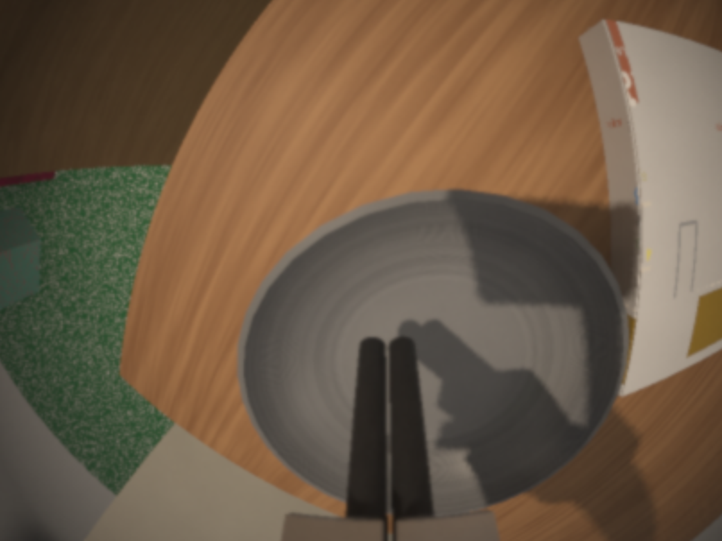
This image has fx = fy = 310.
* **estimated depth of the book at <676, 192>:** 8.1 cm
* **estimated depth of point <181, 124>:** 52.7 cm
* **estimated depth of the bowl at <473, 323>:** 12.9 cm
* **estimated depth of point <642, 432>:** 14.1 cm
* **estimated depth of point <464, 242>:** 11.0 cm
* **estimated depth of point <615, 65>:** 7.4 cm
